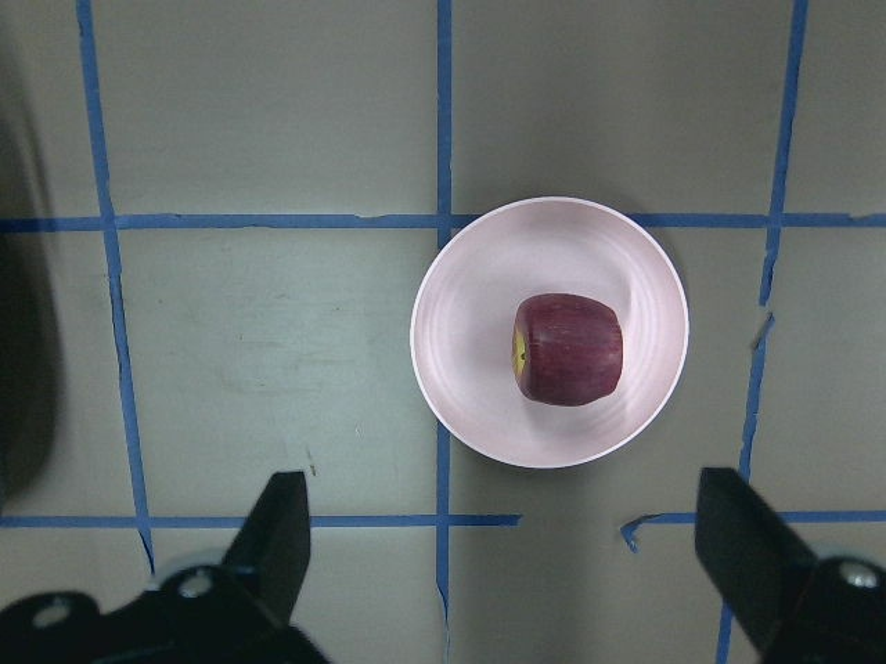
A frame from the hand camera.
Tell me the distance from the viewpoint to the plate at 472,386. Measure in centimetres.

48.8 centimetres, roughly.

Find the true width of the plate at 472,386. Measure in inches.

Something like 7.8 inches.

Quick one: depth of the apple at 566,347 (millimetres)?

Around 403 millimetres.

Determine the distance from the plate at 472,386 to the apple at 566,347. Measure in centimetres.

About 10.6 centimetres, straight-line.

